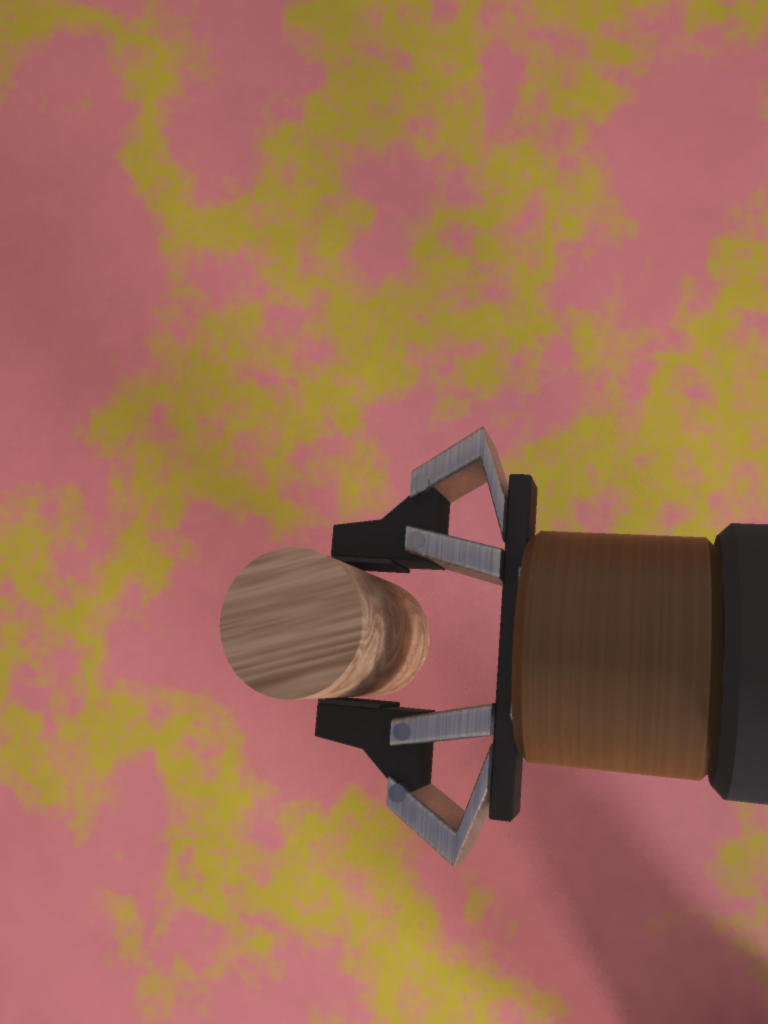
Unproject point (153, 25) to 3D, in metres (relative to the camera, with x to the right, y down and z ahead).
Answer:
(-0.131, -0.277, 0.534)

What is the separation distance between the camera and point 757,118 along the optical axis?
1.715 feet

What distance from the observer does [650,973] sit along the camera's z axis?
0.51 m

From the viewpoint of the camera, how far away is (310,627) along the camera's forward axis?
8.77 inches

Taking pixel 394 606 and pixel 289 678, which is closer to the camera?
pixel 289 678

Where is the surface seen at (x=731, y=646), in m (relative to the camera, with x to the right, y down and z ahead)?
(0.075, 0.029, 0.203)

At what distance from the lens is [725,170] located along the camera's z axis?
522mm

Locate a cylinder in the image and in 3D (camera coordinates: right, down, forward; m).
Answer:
(320, 628), at (-0.015, 0.028, 0.222)

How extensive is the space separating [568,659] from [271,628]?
7.0cm

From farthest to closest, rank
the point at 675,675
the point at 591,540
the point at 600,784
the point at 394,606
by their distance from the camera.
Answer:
the point at 600,784, the point at 394,606, the point at 591,540, the point at 675,675

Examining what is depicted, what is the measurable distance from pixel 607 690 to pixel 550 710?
14 millimetres

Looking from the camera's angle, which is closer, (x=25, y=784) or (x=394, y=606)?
(x=394, y=606)

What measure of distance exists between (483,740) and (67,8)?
0.48 m

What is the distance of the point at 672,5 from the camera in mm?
526

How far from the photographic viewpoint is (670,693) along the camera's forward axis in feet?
0.68

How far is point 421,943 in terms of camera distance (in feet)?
1.67

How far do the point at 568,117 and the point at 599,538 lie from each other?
37.4cm

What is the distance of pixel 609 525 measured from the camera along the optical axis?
516 mm
